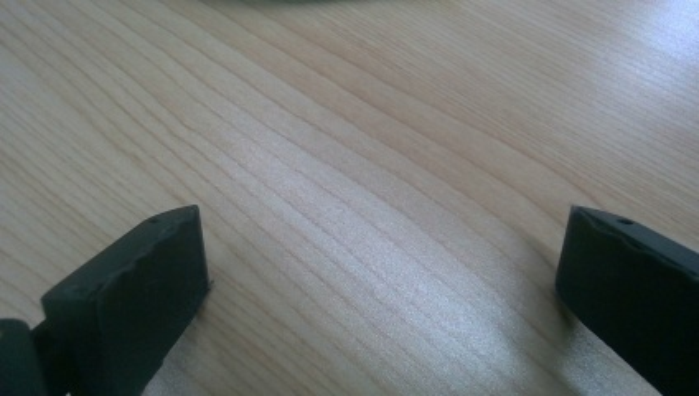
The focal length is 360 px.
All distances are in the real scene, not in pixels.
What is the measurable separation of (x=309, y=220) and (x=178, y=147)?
0.051 meters

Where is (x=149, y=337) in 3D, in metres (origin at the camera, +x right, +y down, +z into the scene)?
(-0.036, 0.025, 0.065)

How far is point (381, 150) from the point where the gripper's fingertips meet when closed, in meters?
0.024

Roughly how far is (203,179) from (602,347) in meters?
0.120

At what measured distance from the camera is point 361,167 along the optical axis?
113 mm

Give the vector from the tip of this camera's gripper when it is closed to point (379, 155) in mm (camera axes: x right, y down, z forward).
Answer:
(1, -22, 2)

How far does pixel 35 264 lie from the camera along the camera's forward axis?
0.327 feet

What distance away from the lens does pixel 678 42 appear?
0.450ft

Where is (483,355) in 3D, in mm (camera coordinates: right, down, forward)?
(34, 39, 89)

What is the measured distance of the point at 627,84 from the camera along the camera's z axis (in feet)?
0.419

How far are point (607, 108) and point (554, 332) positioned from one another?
82 mm

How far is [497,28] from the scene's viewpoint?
0.141 metres

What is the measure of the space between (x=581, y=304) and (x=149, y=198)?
0.118 metres

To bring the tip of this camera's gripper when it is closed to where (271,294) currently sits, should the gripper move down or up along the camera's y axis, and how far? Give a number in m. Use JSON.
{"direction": "down", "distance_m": 0.017}

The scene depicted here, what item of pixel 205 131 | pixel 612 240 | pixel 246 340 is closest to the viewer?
pixel 612 240

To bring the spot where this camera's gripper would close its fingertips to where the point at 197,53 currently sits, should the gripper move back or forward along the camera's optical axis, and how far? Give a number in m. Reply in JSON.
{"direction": "forward", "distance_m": 0.023}

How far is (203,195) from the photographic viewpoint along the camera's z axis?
0.109 m

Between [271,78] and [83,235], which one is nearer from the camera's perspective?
[83,235]

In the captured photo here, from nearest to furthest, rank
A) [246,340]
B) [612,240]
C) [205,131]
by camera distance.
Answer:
[612,240]
[246,340]
[205,131]

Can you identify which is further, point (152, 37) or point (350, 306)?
point (152, 37)

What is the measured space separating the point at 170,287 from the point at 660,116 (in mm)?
158

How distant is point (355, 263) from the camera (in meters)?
0.100

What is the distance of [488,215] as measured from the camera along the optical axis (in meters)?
0.106

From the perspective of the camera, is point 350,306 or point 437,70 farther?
point 437,70

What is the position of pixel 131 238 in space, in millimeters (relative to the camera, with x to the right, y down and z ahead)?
(-41, 8, 68)

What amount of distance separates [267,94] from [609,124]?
0.117 metres

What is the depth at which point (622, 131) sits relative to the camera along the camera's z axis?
0.119 meters
